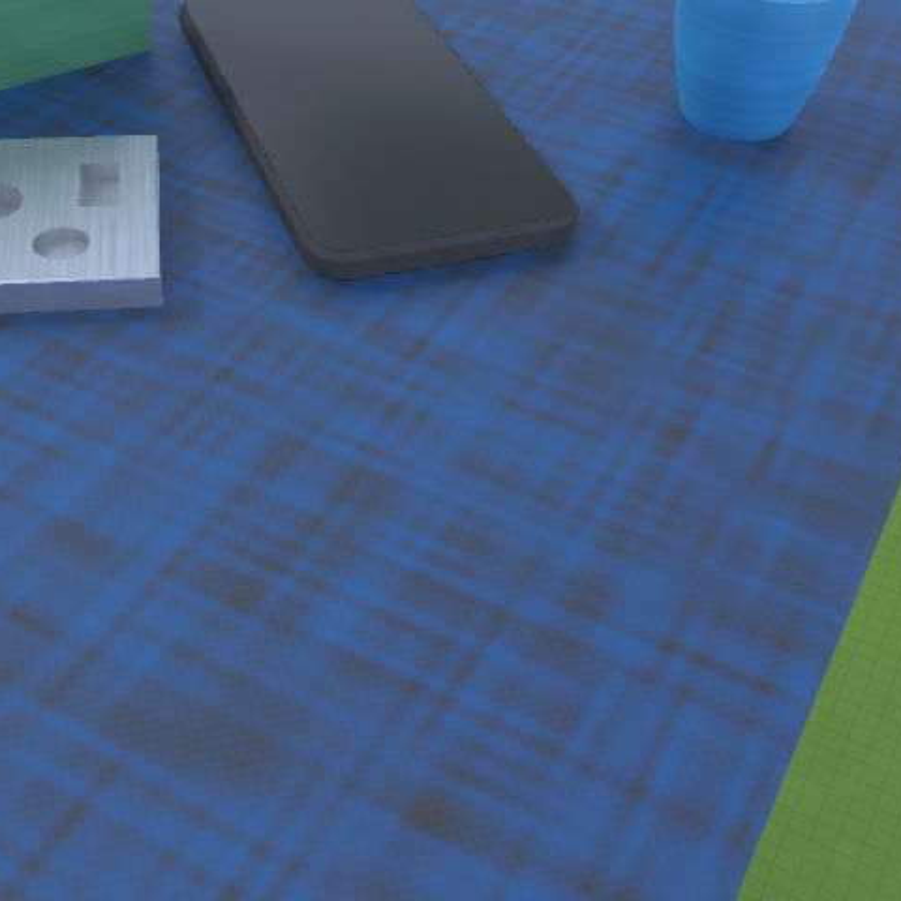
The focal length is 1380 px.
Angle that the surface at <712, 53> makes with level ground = 80°
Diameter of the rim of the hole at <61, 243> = 1.3 centimetres
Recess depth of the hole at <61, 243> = 0.3 centimetres
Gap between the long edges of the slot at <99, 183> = 1.0 centimetres
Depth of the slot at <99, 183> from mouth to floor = 0.4 centimetres
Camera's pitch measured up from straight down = 48°
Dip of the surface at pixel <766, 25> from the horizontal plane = 85°
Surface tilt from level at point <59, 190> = 0°
